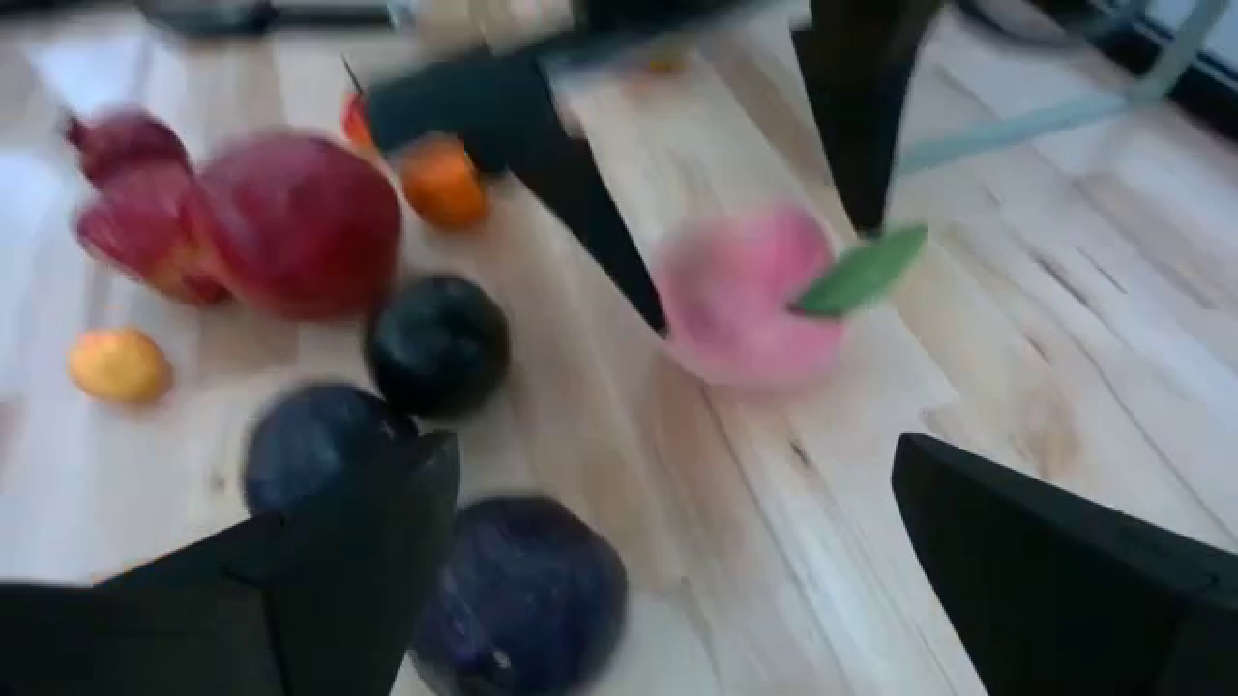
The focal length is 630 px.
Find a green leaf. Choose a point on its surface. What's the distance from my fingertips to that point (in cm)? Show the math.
Where the fingertips would meet: at (682, 460), depth ≈ 10.9 cm
Green leaf: at (861, 277), depth ≈ 21.7 cm
Ahead = object depth - fingertip depth = 21.7 - 10.9 = 10.8 cm
Right of the fingertips ≈ 7.2 cm
Down from the fingertips ≈ -4.5 cm
Total distance = √(ahead² + right² + down²) = √(10.8² + 7.2² + (-4.5)²) = 13.7 cm
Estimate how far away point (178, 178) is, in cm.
27.7
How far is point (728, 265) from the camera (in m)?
0.222
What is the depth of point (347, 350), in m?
0.284
